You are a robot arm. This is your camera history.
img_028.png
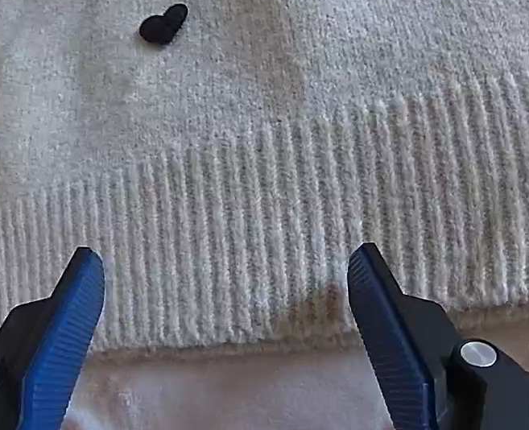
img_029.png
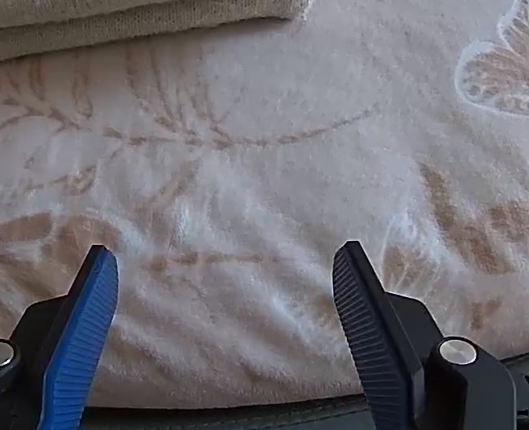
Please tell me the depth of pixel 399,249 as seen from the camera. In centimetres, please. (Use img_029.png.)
approx. 18.5 cm
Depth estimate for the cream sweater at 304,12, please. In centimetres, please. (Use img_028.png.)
approx. 15.1 cm
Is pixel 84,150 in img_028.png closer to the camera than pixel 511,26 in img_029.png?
yes
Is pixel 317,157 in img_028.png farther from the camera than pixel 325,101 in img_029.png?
no
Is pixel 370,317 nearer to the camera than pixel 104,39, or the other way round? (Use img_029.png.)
pixel 370,317
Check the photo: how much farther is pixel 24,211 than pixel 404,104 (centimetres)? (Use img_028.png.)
approx. 3.2 cm
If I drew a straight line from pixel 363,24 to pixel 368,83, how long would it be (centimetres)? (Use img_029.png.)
approx. 3.6 cm
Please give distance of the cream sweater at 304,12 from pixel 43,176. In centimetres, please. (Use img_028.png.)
approx. 10.8 cm
